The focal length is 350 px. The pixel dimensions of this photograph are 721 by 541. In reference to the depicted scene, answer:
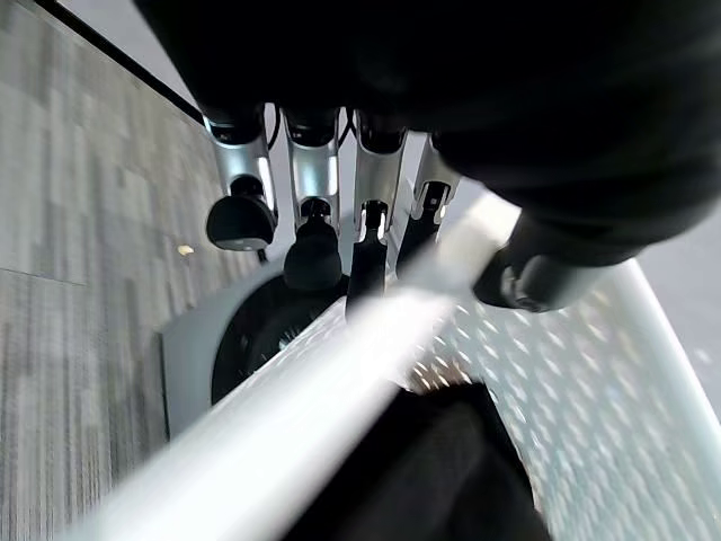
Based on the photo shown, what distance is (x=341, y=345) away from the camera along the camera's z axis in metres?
0.130

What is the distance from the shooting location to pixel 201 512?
0.107 meters

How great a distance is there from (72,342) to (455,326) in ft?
2.895

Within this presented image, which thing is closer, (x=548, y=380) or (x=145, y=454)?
(x=548, y=380)

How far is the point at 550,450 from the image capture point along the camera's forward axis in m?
0.186

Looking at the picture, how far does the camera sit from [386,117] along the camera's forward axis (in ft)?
0.293

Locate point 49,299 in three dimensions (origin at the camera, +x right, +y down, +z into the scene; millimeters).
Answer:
(-677, 19, 749)

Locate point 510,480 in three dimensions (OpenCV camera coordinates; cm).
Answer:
(6.9, 9.1, 16.8)

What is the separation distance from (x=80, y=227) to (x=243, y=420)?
3.394 ft

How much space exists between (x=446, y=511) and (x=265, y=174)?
0.155 metres

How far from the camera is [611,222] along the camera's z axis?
6.8 cm

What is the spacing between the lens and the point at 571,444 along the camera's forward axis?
0.604 ft

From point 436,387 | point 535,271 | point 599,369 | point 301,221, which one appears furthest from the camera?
point 436,387

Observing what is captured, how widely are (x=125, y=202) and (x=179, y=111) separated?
685mm

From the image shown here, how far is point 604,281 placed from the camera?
0.134m

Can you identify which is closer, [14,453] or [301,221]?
[301,221]

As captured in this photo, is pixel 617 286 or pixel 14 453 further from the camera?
pixel 14 453

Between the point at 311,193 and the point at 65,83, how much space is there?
1.385m

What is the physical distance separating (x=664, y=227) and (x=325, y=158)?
9.5cm

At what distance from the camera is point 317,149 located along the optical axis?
116mm

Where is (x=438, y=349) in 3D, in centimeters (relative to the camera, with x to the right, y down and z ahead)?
(4.1, 3.4, 19.9)

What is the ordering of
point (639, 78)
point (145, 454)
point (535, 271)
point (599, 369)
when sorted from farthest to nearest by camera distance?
1. point (145, 454)
2. point (599, 369)
3. point (535, 271)
4. point (639, 78)

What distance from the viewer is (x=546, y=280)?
0.093m
